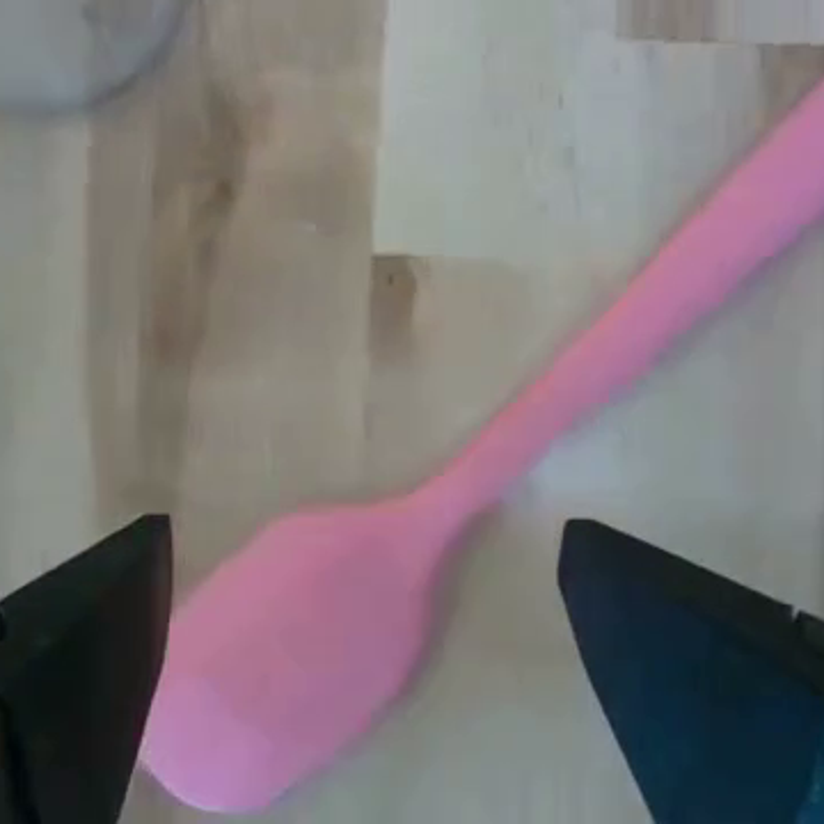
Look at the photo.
Question: Side offset from my fingertips to the pink spatula near (481, 461)?
Answer: right: 23 mm

Question: vertical offset, wrist-cam image, gripper line to the pink spatula near (481, 461)
Answer: up: 1 mm

Question: If the hand keeps moving straight where it points, how far until the fingertips are level with the pink spatula near (481, 461)?
Answer: 30 mm

